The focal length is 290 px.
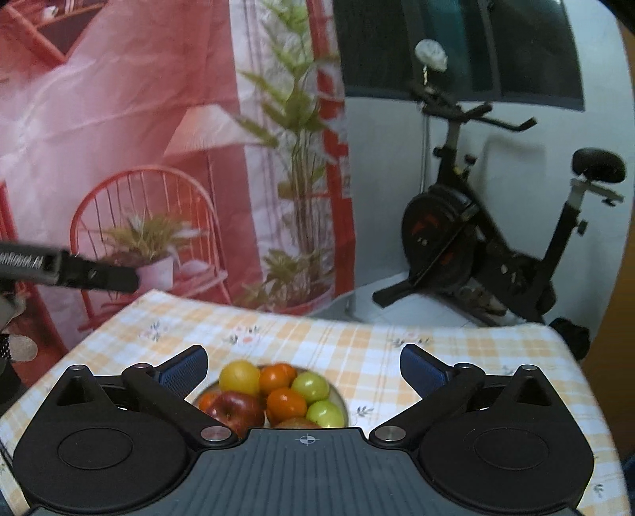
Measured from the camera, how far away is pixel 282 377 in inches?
13.01

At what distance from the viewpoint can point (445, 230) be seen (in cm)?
116.6

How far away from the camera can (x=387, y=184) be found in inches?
55.99

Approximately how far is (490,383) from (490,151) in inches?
57.14

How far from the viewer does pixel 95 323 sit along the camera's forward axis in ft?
2.141

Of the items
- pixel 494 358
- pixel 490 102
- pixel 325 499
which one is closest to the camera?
pixel 325 499

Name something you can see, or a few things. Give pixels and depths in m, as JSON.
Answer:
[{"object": "yellow lemon", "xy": [239, 377], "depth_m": 0.333}, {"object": "table", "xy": [463, 345], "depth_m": 0.410}, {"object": "shallow bowl", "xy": [339, 399], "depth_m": 0.324}, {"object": "red apple", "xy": [237, 411], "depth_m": 0.278}, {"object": "red printed curtain", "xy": [159, 139], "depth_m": 0.611}]

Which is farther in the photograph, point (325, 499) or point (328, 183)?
point (328, 183)

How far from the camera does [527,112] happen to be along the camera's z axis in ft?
2.699

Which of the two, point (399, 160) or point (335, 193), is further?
point (399, 160)

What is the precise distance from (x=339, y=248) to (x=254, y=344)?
2.153ft

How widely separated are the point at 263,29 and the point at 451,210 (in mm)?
978

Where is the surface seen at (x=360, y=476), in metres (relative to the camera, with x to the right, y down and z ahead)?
(0.011, 0.037, 0.045)

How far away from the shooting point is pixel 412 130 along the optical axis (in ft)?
4.503

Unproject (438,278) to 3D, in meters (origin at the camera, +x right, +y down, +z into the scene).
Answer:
(0.641, 0.000, 1.306)

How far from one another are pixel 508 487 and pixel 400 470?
23 millimetres

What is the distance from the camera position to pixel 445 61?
113.8 cm

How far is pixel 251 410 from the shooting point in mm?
281
